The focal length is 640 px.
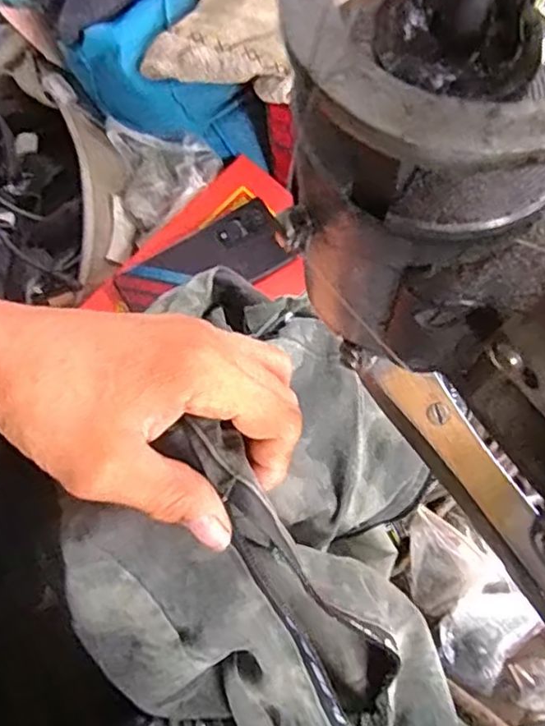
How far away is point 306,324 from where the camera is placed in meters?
0.380

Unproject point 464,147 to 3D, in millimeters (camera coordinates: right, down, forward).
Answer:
(27, -31, 89)

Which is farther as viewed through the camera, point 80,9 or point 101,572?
point 80,9

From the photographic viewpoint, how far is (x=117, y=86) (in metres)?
0.607

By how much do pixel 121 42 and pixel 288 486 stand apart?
44.4cm

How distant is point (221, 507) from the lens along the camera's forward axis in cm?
27.6

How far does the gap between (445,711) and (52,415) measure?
33.4 centimetres

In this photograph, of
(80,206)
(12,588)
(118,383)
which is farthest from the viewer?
(80,206)

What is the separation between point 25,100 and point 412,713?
0.672 metres

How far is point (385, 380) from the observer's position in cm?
25.6

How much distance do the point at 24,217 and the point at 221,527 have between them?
0.463 m

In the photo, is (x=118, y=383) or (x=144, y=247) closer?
(x=118, y=383)

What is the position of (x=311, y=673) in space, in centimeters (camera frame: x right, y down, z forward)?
(1.9, 14.4, 29.5)

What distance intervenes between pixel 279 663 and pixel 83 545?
11.2cm

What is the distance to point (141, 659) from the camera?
0.346 metres

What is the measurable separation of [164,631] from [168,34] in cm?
47.5

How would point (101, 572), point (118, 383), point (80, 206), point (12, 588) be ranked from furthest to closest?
point (80, 206)
point (12, 588)
point (101, 572)
point (118, 383)

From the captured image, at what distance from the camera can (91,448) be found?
0.248m

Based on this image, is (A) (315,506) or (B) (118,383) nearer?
(B) (118,383)

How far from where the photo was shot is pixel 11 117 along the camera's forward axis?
0.698 meters

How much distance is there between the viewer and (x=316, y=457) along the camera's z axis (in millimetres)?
351

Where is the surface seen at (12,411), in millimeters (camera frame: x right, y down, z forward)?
(-95, 18, 247)

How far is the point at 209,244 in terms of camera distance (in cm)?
62.4
